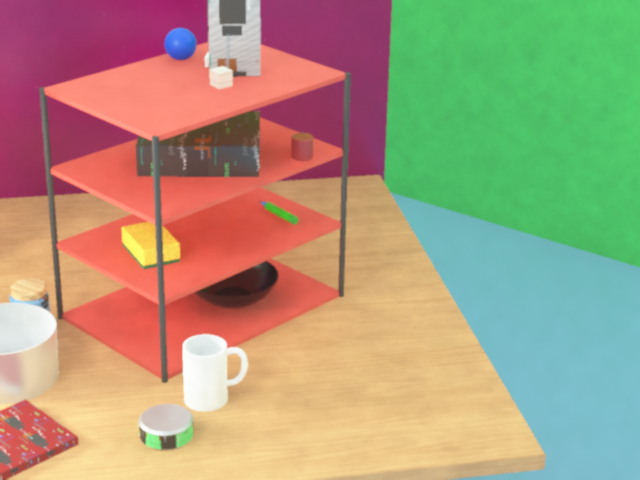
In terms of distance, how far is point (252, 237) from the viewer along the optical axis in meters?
2.371

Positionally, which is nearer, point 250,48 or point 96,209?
point 250,48

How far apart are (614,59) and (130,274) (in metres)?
2.172

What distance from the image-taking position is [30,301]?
228.8 centimetres

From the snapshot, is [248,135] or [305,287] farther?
[305,287]

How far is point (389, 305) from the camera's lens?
247.0 centimetres

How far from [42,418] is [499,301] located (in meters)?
2.086

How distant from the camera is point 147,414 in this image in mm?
2070

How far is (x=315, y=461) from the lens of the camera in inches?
79.79

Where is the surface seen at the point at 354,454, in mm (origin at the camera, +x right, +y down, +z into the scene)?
(53, 332, 2045)

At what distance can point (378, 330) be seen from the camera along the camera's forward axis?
93.95 inches

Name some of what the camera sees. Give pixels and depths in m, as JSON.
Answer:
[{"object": "ball", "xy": [180, 44], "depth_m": 2.314}, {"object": "cube", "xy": [221, 77], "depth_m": 2.215}]

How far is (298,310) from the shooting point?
2.429 meters

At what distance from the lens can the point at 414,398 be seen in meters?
2.189

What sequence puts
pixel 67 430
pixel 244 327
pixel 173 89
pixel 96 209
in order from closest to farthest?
pixel 67 430, pixel 173 89, pixel 244 327, pixel 96 209

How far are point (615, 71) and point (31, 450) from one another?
2493 mm

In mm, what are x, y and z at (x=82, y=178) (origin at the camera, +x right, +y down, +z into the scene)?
(-401, -104, 2235)

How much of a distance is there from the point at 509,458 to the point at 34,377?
0.774m
